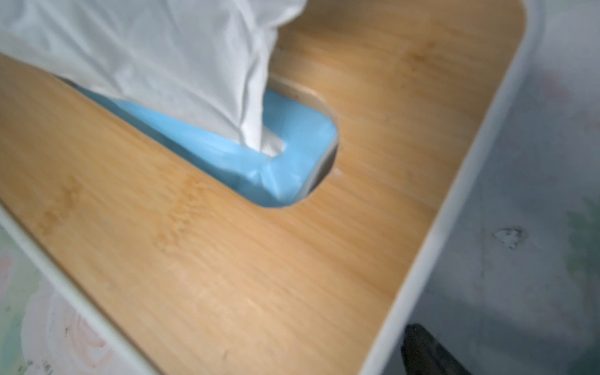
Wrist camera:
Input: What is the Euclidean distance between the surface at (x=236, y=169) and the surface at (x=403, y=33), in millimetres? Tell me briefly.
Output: Going straight from the surface at (x=236, y=169) to the surface at (x=403, y=33) covers 71 millimetres.
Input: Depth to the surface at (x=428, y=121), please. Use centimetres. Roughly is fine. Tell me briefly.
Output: The distance between the lens and the surface at (x=428, y=121) is 7 centimetres.
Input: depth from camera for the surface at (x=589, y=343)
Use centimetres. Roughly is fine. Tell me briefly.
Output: From the lens, the surface at (x=589, y=343) is about 9 centimetres away.
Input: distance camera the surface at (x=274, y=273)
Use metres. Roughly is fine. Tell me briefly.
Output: The z-distance from the camera to the surface at (x=274, y=273) is 0.07 metres.
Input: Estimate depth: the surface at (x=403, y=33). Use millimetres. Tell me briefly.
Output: The z-distance from the camera to the surface at (x=403, y=33) is 81 millimetres.
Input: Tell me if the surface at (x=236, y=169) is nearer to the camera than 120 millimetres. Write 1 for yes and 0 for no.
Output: 1
